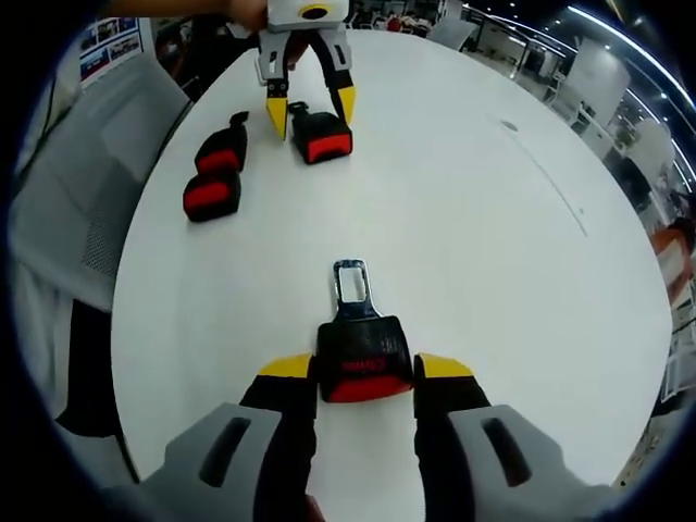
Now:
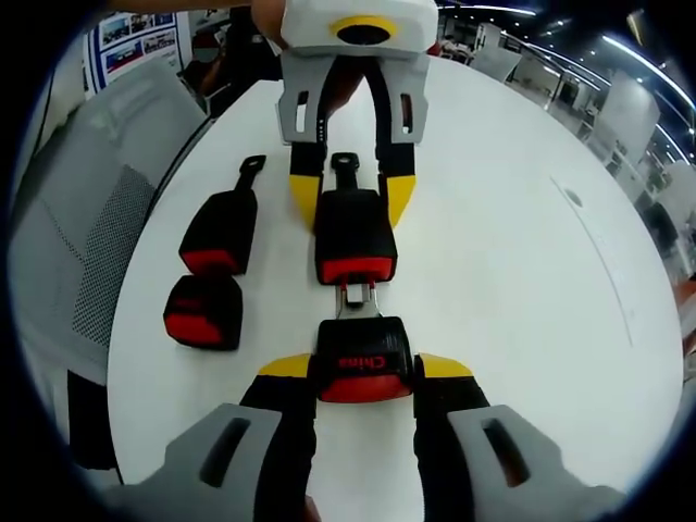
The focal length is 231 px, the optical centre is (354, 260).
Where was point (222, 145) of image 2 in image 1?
[208, 114]
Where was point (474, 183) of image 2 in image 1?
[409, 115]
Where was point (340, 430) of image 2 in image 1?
[312, 253]
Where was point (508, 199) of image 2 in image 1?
[439, 124]
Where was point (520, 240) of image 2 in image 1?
[449, 146]
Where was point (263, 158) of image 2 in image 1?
[247, 113]
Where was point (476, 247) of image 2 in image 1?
[408, 148]
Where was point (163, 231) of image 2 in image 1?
[169, 172]
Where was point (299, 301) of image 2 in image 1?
[279, 182]
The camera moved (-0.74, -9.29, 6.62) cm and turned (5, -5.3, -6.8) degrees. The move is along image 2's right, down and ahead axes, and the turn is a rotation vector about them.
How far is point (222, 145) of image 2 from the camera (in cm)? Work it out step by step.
In image 1: (208, 114)
Lens distortion: too large to triangulate
Depth by eye ≈ 26.6 cm
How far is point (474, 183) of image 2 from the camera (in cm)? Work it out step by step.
In image 1: (409, 115)
Lens distortion: too large to triangulate
Depth by eye ≈ 24.2 cm
